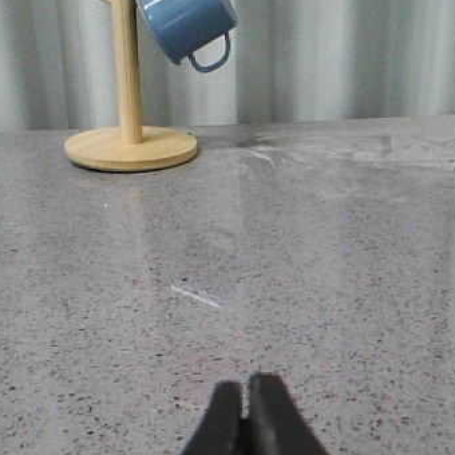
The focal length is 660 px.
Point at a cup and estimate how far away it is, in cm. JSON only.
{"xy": [186, 7], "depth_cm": 56.5}
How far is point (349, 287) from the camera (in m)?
0.372
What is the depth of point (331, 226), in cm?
45.8
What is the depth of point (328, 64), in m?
0.792
